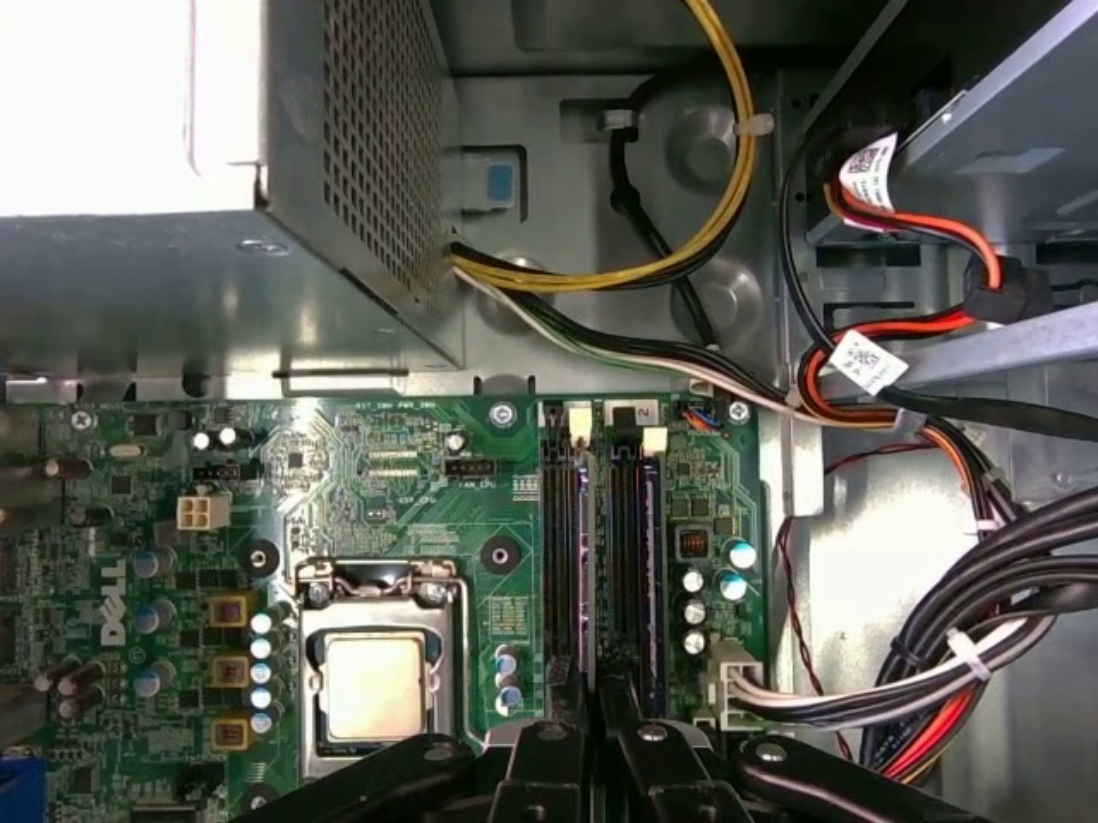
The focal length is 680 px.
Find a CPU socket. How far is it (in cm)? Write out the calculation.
Pixel: (380, 635)
Endpoints: (301, 668), (453, 668)
Apparent size = 453 - 301 = 152 px
Real size ≈ 4.6 cm
Distance from the camera = focal length * real size / apparent size = 680 * 4.6 / 152 = 20.6 cm
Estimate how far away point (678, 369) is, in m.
0.207
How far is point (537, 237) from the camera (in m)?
0.224
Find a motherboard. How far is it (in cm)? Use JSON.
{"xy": [258, 592], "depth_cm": 20.9}
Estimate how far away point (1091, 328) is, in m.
0.096
